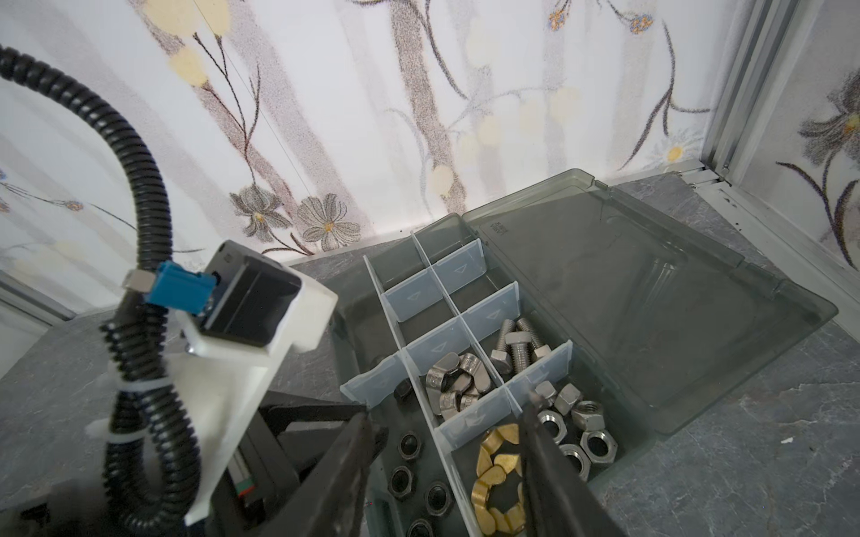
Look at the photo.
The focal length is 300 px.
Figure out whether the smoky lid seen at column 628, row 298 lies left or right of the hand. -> Right.
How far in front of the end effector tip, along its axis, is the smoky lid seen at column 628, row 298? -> Around 7.8 inches.
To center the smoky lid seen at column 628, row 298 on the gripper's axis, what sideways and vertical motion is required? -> Right 7.7 inches, then down 3.5 inches.
